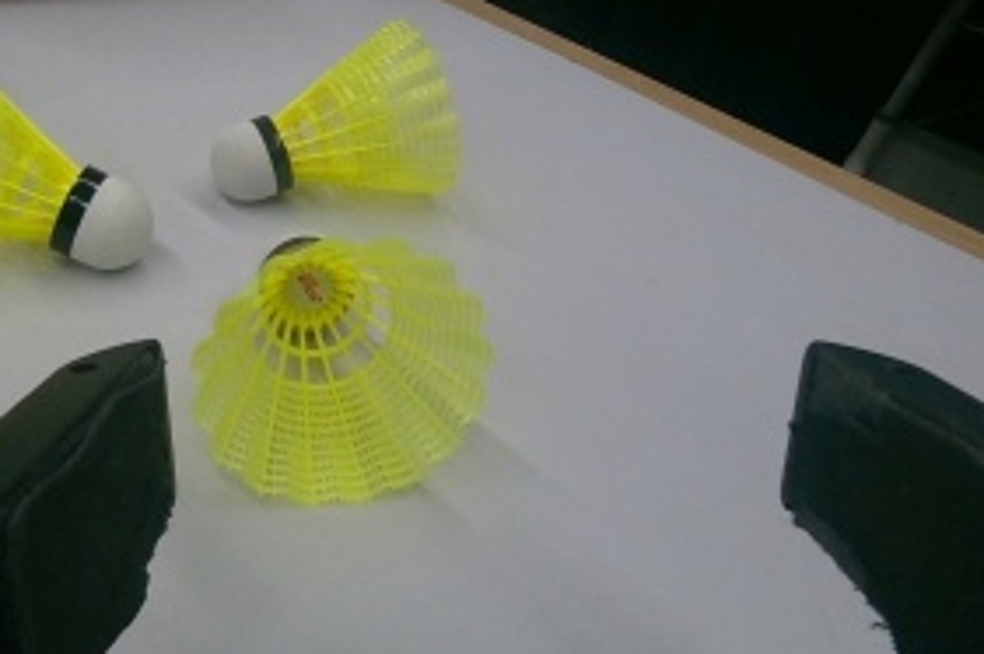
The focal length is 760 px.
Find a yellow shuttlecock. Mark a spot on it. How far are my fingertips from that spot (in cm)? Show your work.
Where the fingertips would meet: at (472, 372), depth ≈ 11.2 cm
Yellow shuttlecock: at (344, 354), depth ≈ 20.6 cm
Ahead = object depth - fingertip depth = 20.6 - 11.2 = 9.4 cm
Right of the fingertips ≈ -2.7 cm
Down from the fingertips ≈ 0.1 cm
Straight-line distance = √(ahead² + right² + down²) = √(9.4² + (-2.7)² + 0.1²) = 9.8 cm
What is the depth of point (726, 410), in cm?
23.3
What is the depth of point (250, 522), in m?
0.169
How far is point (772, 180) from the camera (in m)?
0.382
